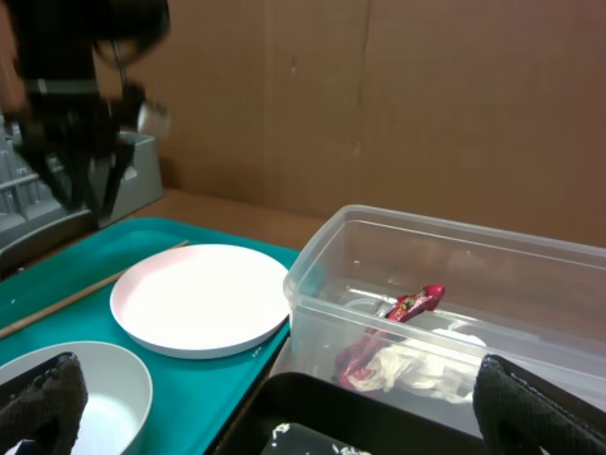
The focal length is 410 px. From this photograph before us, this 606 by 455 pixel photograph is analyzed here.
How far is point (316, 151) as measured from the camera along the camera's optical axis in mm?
618

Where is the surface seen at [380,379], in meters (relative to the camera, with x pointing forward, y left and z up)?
(0.275, -0.051, -0.101)

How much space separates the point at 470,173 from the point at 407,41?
189 mm

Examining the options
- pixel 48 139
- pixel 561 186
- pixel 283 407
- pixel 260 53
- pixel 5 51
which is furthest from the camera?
pixel 5 51

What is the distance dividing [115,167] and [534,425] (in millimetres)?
365

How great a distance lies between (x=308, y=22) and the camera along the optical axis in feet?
1.799

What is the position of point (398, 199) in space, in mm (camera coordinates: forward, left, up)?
(603, -137, 41)

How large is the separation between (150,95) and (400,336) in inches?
24.01

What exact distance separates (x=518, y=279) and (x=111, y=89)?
0.701 metres

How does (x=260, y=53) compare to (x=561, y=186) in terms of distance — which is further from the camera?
(x=260, y=53)

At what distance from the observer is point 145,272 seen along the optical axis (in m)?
0.438

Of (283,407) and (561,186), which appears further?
(561,186)

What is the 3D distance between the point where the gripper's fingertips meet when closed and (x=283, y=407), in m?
0.221

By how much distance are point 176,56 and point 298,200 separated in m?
0.301

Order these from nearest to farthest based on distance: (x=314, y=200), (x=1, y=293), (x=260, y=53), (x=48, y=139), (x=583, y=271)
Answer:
1. (x=48, y=139)
2. (x=583, y=271)
3. (x=1, y=293)
4. (x=260, y=53)
5. (x=314, y=200)

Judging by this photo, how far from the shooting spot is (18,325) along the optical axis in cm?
36.6

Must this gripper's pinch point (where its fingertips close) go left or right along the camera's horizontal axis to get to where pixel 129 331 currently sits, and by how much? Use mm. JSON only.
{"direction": "left", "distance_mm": 146}

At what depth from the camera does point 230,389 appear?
324 mm

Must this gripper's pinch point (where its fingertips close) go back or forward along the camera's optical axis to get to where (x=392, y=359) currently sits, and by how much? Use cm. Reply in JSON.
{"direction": "forward", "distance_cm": 17.2}

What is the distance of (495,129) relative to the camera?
523 mm

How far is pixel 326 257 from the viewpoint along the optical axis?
368 mm

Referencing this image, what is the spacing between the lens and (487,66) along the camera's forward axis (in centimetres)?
49.9

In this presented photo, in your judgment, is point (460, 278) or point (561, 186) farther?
point (561, 186)

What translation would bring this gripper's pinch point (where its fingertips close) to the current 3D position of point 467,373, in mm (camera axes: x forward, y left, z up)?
(152, -103, -51)

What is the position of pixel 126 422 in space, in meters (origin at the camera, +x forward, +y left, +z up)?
(0.278, 0.123, -0.136)

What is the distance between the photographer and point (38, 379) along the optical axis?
0.249 feet

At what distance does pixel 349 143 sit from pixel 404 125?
8.1 centimetres
